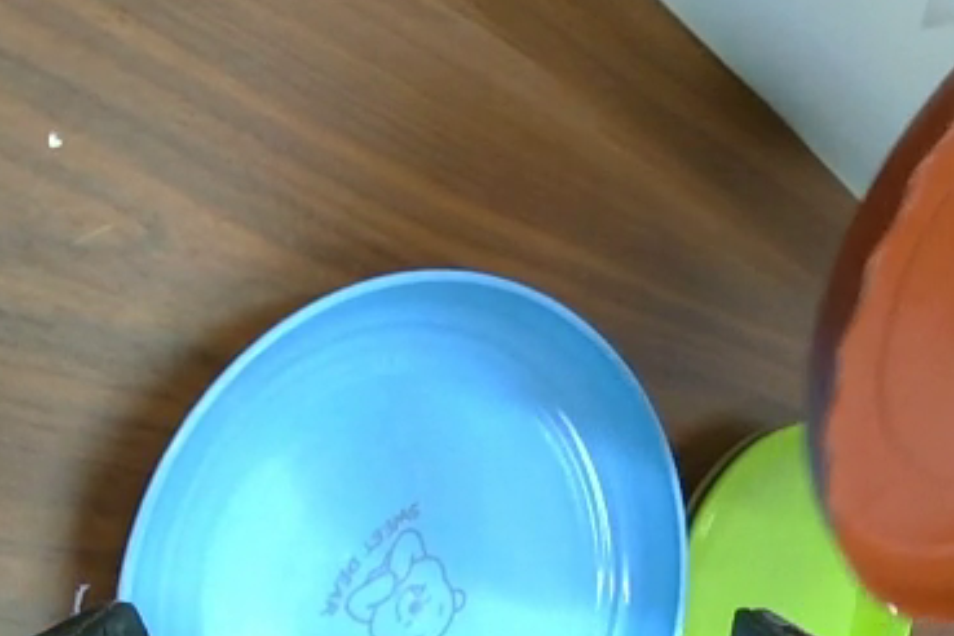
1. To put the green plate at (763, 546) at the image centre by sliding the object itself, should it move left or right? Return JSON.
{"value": "left"}
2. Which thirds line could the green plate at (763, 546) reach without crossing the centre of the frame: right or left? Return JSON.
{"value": "right"}
